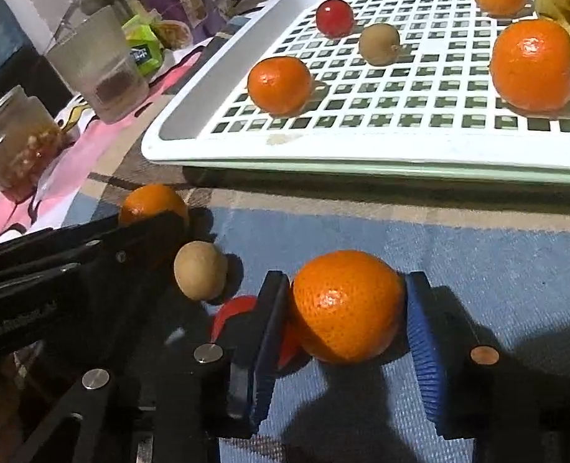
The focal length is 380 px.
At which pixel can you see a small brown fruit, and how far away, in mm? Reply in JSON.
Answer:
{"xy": [200, 269], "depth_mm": 161}

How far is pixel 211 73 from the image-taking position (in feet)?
0.831

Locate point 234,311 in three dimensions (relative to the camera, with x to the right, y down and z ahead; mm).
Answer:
(-18, 29, 135)

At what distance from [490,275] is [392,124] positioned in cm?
8.9

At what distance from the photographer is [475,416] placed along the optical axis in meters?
0.063

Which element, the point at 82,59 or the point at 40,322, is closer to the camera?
the point at 40,322

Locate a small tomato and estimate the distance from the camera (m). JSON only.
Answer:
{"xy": [334, 17], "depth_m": 0.242}

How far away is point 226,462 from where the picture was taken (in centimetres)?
12.4

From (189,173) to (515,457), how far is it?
0.232m

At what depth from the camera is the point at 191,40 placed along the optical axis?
41.7 centimetres

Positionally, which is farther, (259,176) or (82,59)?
(82,59)

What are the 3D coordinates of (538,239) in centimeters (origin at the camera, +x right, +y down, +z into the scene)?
(9.4, 0.6, 12.2)

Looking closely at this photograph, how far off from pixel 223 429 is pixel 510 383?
5.9 centimetres

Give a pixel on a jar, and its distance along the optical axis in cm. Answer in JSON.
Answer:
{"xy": [14, 142], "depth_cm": 35.0}

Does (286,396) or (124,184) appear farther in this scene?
(124,184)

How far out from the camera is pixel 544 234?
0.122 m

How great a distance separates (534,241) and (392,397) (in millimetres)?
78

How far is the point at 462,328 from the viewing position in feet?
0.276

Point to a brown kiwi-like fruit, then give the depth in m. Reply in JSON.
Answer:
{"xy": [379, 43], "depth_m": 0.199}

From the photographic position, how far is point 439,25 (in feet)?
0.717

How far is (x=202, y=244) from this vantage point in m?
0.168
